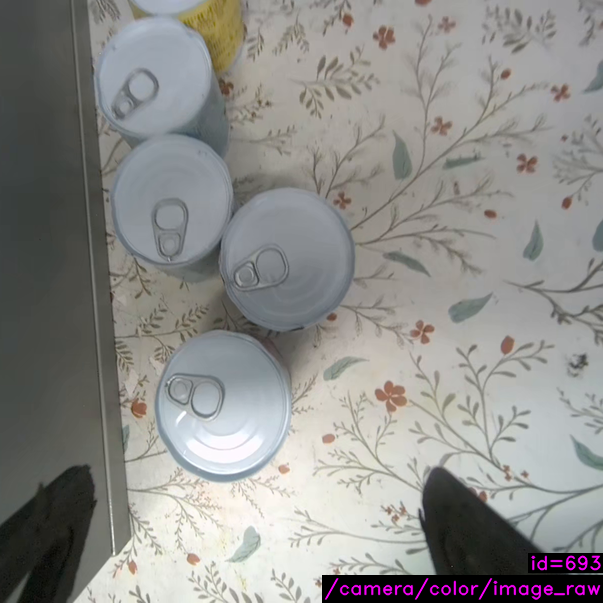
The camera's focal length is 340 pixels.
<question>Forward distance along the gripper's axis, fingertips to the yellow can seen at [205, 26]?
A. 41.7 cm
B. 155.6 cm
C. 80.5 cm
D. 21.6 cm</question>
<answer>D. 21.6 cm</answer>
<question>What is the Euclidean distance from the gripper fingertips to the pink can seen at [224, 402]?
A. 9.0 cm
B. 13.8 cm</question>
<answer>A. 9.0 cm</answer>
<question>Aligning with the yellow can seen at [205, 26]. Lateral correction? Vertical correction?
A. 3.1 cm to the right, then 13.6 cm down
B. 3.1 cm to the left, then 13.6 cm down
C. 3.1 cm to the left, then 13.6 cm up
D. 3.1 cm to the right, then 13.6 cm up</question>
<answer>C. 3.1 cm to the left, then 13.6 cm up</answer>
